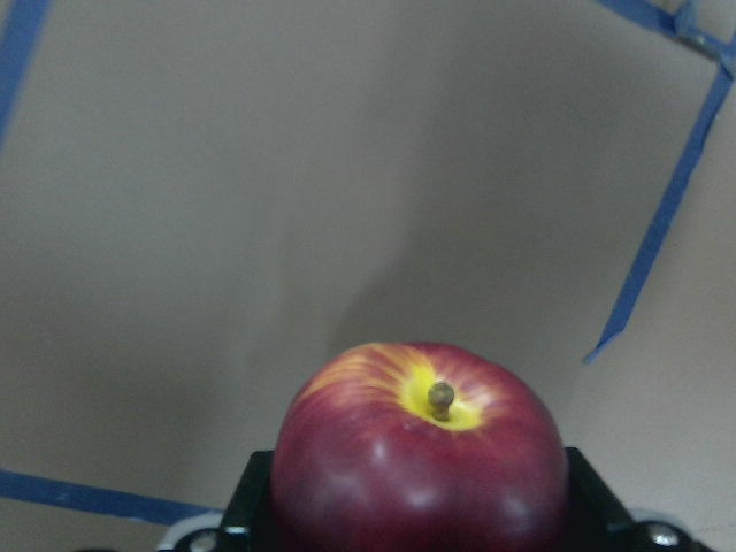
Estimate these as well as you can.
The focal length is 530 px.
Operator: Could you tell me how far apart the surface at (238, 248) and the surface at (132, 38) really are?
a) 4 cm
b) 7 cm
c) 2 cm
Robot: b) 7 cm
Operator: Estimate the distance between the camera and the surface at (334, 31).
a) 9 cm
b) 13 cm
c) 6 cm
d) 18 cm
Robot: d) 18 cm
Operator: Give me the range from the camera to the surface at (451, 254).
a) 21 cm
b) 31 cm
Robot: a) 21 cm
Operator: How far from the camera would you say the surface at (217, 252) is?
a) 37 cm
b) 19 cm
Robot: b) 19 cm
Operator: Can you estimate how far the surface at (288, 223) is from the surface at (451, 254)?
a) 4 cm
b) 6 cm
Robot: b) 6 cm
Operator: What's the camera's distance to the surface at (253, 439)?
a) 20 cm
b) 14 cm
Robot: a) 20 cm
Operator: camera to the surface at (132, 38) distance pls
a) 29 cm
b) 17 cm
Robot: b) 17 cm
Operator: Along the viewing direction, how far away is the surface at (238, 248)?
a) 19 cm
b) 31 cm
Robot: a) 19 cm
